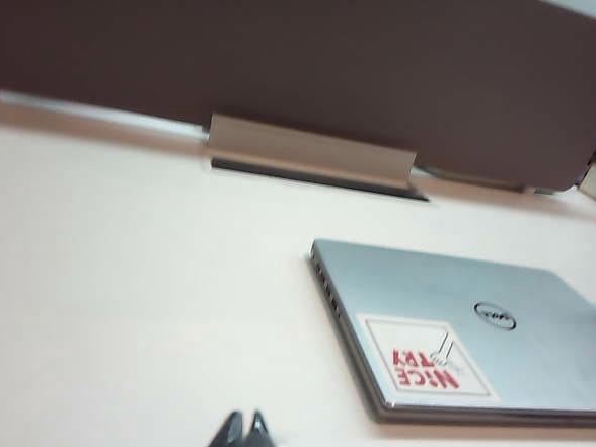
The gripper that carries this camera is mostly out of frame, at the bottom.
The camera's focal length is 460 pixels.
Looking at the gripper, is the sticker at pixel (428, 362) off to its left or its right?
right
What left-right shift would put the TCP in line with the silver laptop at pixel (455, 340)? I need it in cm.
14.7 right
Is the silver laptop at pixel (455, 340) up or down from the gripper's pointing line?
down
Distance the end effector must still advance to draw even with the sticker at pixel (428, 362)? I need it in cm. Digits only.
20.5
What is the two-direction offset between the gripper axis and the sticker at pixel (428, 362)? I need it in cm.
11.3 right, 17.4 down
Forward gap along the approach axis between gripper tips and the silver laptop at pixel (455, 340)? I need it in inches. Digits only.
9.5
